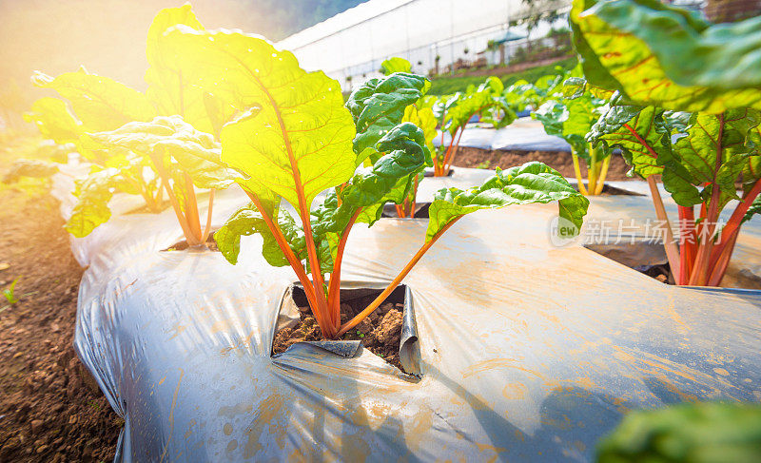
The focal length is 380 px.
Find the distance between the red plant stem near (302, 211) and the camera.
About 46.4 centimetres from the camera.

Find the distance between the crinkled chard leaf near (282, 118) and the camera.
About 38.0 centimetres from the camera.

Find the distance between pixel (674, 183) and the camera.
About 57.6 centimetres from the camera.

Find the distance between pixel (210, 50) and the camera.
About 32.8 centimetres from the camera.

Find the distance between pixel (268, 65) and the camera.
About 34.2 centimetres from the camera.

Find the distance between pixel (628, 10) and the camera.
About 23.8 centimetres from the camera.

